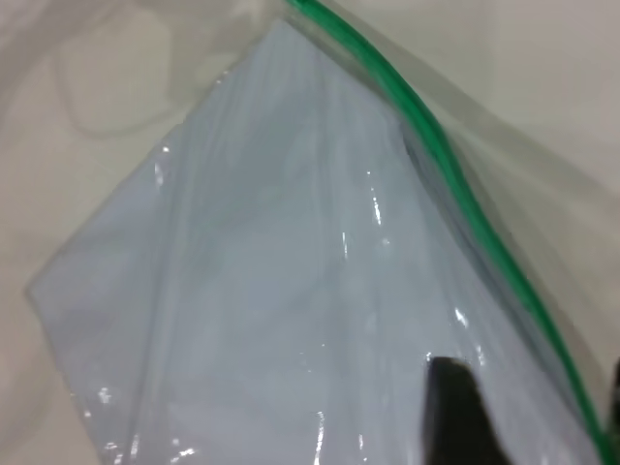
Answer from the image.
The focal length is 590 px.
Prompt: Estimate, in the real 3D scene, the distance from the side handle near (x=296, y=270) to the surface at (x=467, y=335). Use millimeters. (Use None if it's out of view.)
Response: None

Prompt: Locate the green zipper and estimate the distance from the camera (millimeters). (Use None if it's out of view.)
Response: (x=466, y=212), 237 millimetres

